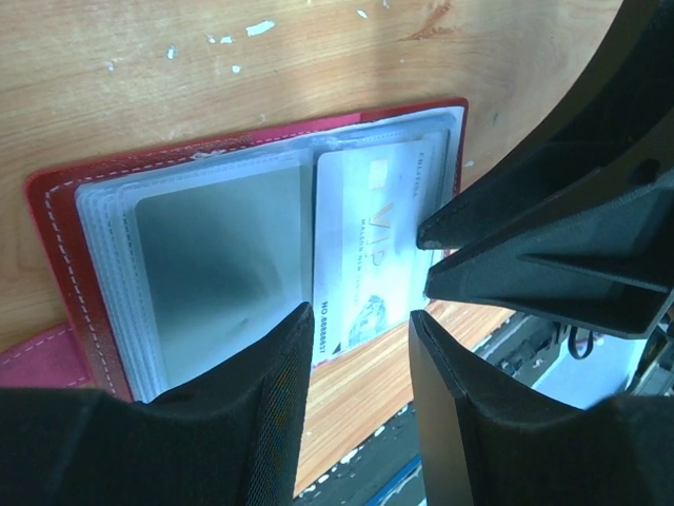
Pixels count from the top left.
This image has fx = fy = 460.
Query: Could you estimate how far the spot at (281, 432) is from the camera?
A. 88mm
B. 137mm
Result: A.
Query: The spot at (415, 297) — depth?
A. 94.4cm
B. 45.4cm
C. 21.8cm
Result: C.
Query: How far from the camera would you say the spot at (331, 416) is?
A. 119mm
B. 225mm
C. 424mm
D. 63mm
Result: B.
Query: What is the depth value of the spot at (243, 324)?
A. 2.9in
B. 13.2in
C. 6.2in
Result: C.
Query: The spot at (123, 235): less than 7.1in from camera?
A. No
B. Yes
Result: B.
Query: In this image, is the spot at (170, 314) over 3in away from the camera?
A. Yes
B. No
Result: A.
